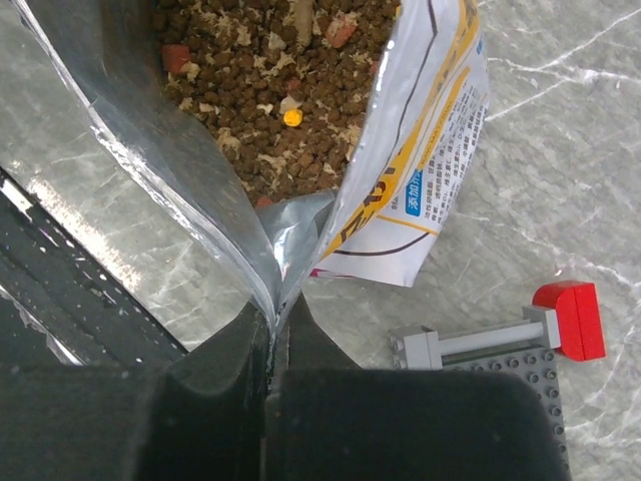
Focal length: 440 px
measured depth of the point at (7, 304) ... 33 cm
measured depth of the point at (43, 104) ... 34 cm
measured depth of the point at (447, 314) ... 39 cm
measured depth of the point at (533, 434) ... 3 cm
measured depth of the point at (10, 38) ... 34 cm
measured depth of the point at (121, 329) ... 35 cm
